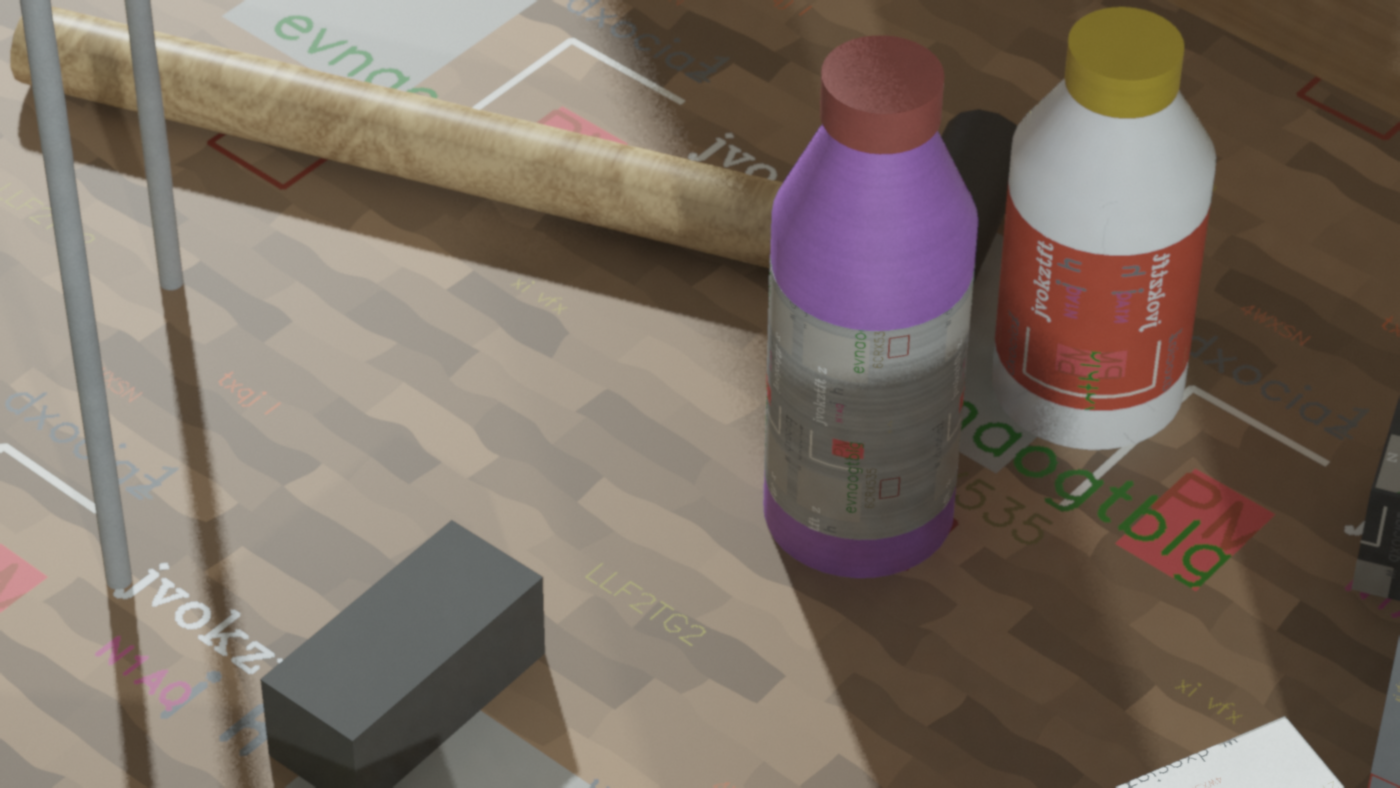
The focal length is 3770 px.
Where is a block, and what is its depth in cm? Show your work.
Location: (405, 664)
Opposite edges: (285, 766), (526, 566)
Size in pixels = √((526 − 285)² + (766 − 566)²) = 313 px
Real size ≈ 8.0 cm
Depth = focal length × real size / size in pixels = 3770 × 8.0 / 313 = 96.4 cm
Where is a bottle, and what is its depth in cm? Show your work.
Location: (1104, 240)
Opposite edges: (1005, 216), (1205, 239)
Size in pixels = √((1205 − 1005)² + (239 − 216)²) = 201 px
Real size ≈ 5.3 cm
Depth = focal length × real size / size in pixels = 3770 × 5.3 / 201 = 99.4 cm
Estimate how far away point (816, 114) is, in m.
1.15
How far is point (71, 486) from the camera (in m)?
1.03
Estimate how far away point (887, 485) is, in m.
0.98
